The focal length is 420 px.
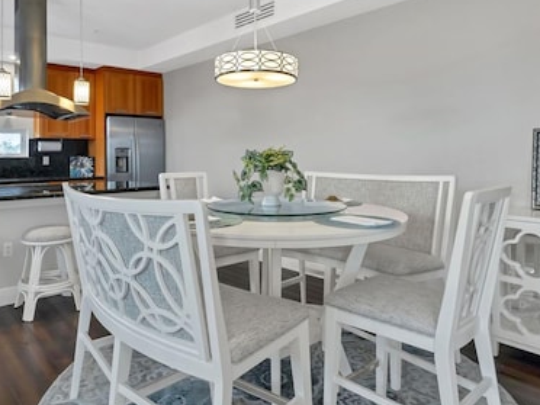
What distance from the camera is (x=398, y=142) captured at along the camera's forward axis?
3259mm

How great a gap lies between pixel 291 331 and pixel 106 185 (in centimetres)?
398

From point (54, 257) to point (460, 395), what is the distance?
2.88 m

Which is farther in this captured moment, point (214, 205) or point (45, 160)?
point (45, 160)

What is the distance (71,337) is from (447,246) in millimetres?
2257

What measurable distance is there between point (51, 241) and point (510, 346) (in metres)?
2.88

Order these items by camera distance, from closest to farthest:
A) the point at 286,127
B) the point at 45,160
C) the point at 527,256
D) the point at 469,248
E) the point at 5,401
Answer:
1. the point at 469,248
2. the point at 5,401
3. the point at 527,256
4. the point at 286,127
5. the point at 45,160

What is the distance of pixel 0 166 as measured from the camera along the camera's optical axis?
16.4ft

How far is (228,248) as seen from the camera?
8.11 ft

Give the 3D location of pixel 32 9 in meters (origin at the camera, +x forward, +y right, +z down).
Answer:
(3.05, -1.87, -1.52)

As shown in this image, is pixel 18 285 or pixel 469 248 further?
pixel 18 285

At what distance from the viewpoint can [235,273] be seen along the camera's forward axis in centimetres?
395

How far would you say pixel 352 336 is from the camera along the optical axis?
8.85 feet

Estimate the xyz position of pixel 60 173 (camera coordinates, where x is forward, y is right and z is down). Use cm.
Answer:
(553, -288, -41)

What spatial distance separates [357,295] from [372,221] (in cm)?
31

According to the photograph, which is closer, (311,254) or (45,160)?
(311,254)

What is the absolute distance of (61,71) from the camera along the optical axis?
16.2 ft

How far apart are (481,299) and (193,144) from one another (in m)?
4.01

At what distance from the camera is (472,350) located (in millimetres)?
2556

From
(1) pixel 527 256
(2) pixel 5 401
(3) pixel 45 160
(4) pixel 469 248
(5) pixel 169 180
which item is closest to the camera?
(4) pixel 469 248

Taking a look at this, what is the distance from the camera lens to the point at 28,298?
9.08 feet

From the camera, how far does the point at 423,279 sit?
2234 millimetres

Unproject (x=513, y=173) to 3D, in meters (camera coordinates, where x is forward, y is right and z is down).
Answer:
(2.71, 1.50, -0.20)
